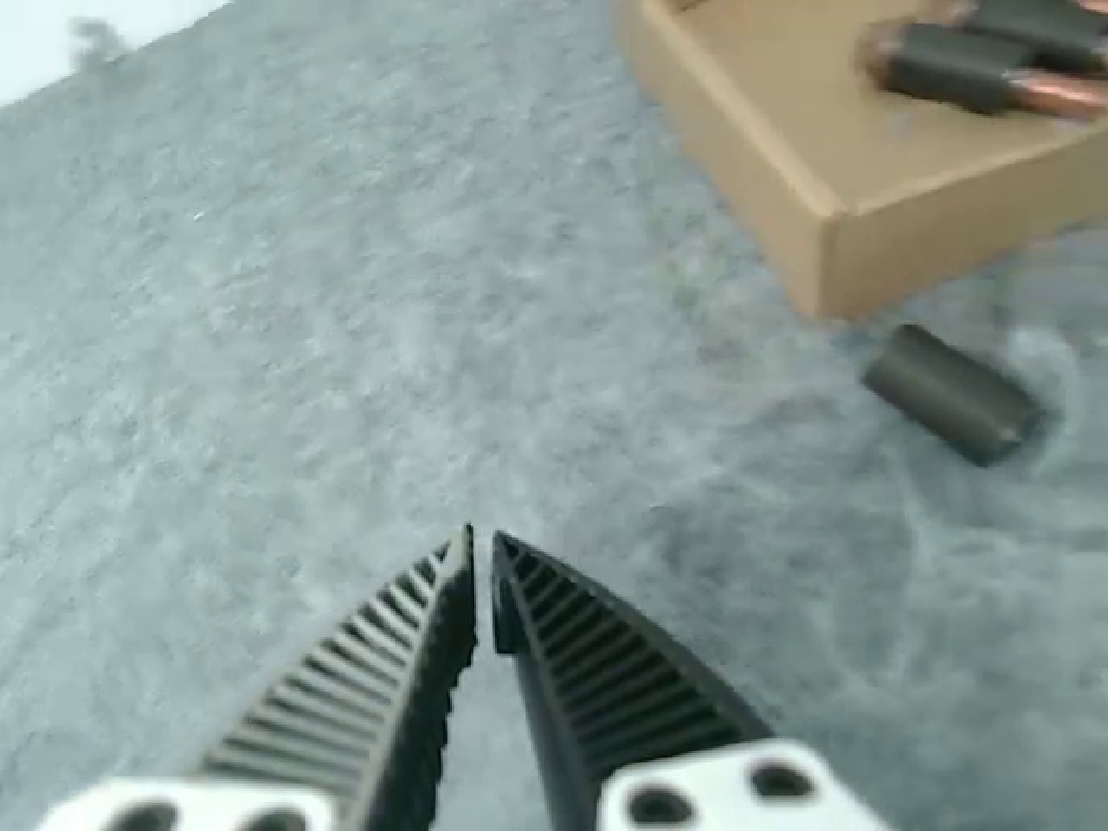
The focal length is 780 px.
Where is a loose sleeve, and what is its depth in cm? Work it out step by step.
Pixel: (953, 392)
Opposite edges: (930, 432), (982, 360)
Span in the image = √((982 - 930)² + (432 - 360)²) = 89 px
Actual span ≈ 1.9 cm
Depth = focal length · actual span / span in the image = 780 · 1.9 / 89 = 16.7 cm
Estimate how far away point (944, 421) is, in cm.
16.4
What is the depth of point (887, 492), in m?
0.164
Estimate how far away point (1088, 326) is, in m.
0.168
